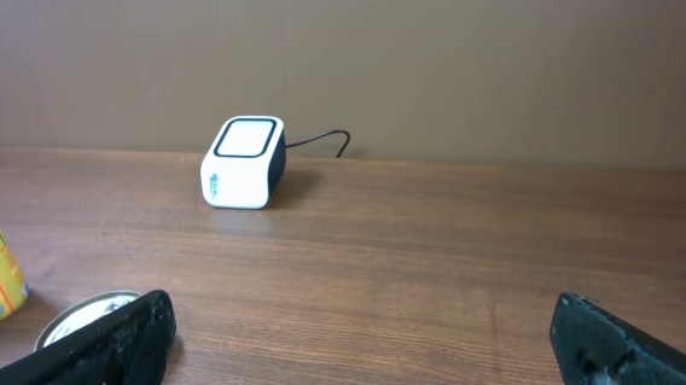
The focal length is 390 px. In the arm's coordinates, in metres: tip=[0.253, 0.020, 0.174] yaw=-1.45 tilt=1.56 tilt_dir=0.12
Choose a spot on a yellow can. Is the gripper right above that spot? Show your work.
Yellow can: pixel (3, 283)
Where the gripper would land: below the image
Offset right in the image ≈ -0.317 m
Offset up in the image ≈ 0.190 m
Image right, in the arm's axes = (cos(yaw), sin(yaw)) = (cos(-1.45), sin(-1.45)) = (0.121, -0.993)
Image up, in the arm's axes = (-sin(yaw), cos(yaw)) = (0.993, 0.121)
Move = offset right × image right + offset up × image up = -0.317 × (0.121, -0.993) + 0.190 × (0.993, 0.121) = (0.150, 0.338) m
Target = tip + move = (0.253, 0.020) + (0.150, 0.338) = (0.403, 0.358) m
Length of the move = √(0.150² + 0.338²) = 0.370 m
Lined up (within 0.02 m)? 0.370 ≥ 0.02, so no
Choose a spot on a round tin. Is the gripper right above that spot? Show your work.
Round tin: pixel (99, 305)
Where the gripper would land: below the image
Offset right in the image ≈ -0.215 m
Offset up in the image ≈ 0.161 m
Image right, in the arm's axes = (cos(yaw), sin(yaw)) = (cos(-1.45), sin(-1.45)) = (0.121, -0.993)
Image up, in the arm's axes = (-sin(yaw), cos(yaw)) = (0.993, 0.121)
Move = offset right × image right + offset up × image up = -0.215 × (0.121, -0.993) + 0.161 × (0.993, 0.121) = (0.134, 0.233) m
Target = tip + move = (0.253, 0.020) + (0.134, 0.233) = (0.387, 0.253) m
Length of the move = √(0.134² + 0.233²) = 0.269 m
Lined up (within 0.02 m)? 0.269 ≥ 0.02, so no
